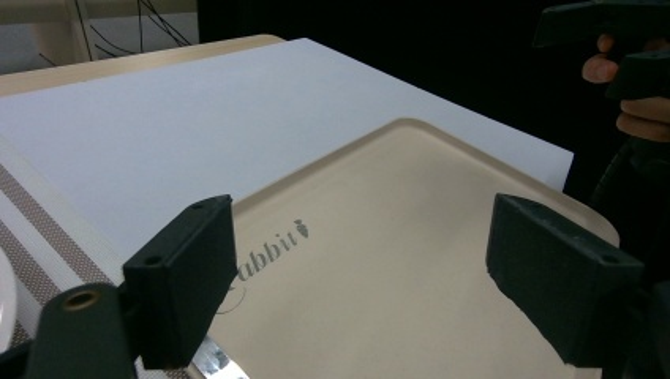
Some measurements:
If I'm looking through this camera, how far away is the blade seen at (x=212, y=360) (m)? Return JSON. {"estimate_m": 0.19}
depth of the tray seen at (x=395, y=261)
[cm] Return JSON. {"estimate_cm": 27}
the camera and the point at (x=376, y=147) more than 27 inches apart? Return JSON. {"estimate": false}
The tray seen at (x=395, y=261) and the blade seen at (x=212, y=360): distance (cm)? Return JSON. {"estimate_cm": 15}
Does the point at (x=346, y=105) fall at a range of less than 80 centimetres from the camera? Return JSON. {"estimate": true}
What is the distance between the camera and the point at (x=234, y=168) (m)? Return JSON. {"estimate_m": 0.33}
